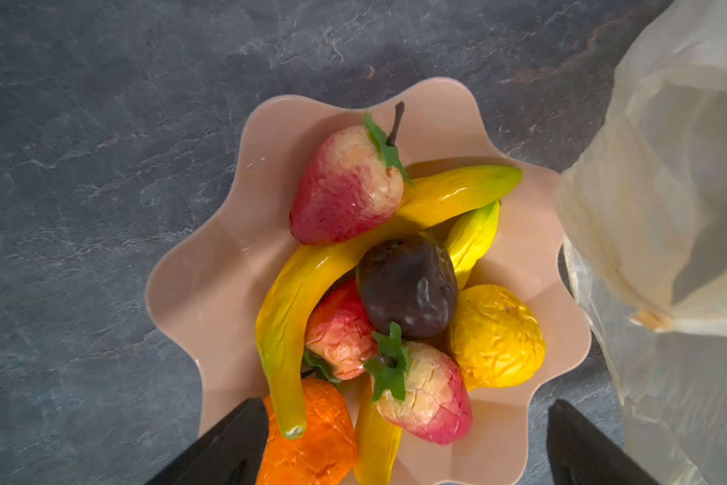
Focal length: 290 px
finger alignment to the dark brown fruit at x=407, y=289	right: 0.4 centimetres; up: 0.3 centimetres
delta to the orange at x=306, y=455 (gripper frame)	left: 4.7 centimetres; down: 6.2 centimetres; forward: 2.6 centimetres
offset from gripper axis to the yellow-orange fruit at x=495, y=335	right: 5.4 centimetres; down: 2.8 centimetres
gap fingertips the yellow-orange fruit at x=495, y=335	9.1 centimetres
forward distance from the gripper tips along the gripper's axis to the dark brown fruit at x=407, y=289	6.6 centimetres
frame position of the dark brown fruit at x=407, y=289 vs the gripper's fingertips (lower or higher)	higher
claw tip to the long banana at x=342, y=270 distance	10.8 centimetres
